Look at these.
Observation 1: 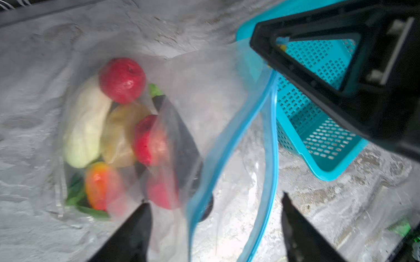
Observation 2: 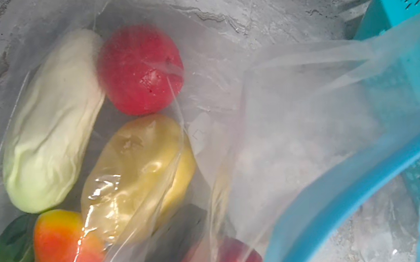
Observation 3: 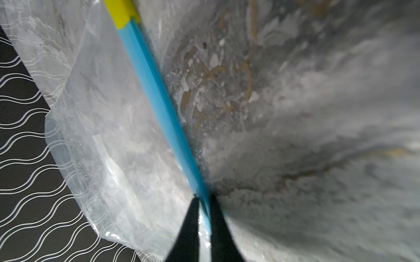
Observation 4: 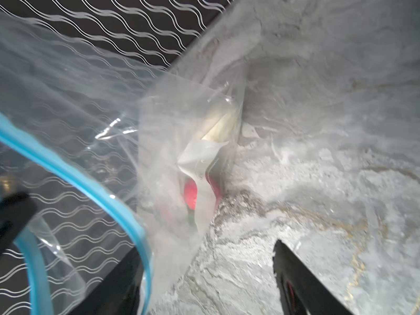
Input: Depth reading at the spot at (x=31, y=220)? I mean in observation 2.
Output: 9.0 inches
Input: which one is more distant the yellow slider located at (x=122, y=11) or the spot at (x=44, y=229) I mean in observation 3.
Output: The spot at (x=44, y=229)
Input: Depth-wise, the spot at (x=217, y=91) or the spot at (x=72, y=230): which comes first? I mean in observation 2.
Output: The spot at (x=72, y=230)
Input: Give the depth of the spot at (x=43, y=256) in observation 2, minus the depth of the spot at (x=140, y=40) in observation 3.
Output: 5.7 inches
